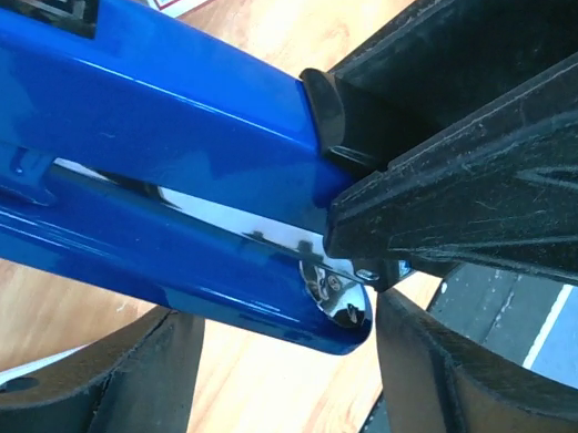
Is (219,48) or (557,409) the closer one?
(557,409)

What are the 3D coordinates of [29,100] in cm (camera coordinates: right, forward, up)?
(-3.6, 6.8, 1.6)

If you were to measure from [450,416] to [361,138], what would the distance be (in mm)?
51

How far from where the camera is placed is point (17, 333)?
0.251m

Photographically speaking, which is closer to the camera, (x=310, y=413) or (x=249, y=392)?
(x=249, y=392)

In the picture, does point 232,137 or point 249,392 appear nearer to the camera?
point 232,137

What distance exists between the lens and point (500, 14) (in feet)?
0.311

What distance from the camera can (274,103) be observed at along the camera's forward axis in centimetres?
8.5

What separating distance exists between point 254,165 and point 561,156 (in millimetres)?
50

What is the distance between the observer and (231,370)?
302 mm

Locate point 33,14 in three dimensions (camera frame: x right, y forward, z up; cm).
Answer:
(-3.3, 6.4, 2.6)

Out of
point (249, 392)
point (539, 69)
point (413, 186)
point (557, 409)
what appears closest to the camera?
point (557, 409)

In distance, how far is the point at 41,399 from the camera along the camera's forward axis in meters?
0.062

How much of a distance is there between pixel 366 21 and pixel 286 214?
0.250 metres

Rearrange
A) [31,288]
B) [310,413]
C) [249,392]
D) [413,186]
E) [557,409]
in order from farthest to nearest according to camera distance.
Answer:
[310,413], [249,392], [31,288], [413,186], [557,409]

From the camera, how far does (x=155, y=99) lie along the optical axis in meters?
0.071

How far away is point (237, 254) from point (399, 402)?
0.052m

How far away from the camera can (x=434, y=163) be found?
8.0 cm

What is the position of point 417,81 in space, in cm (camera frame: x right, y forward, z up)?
(2.8, 10.4, 2.9)

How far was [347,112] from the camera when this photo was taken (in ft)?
0.298

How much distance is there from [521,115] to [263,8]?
0.237 m

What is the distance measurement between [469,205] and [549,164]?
0.014 m

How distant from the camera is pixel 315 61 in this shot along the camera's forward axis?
297 mm
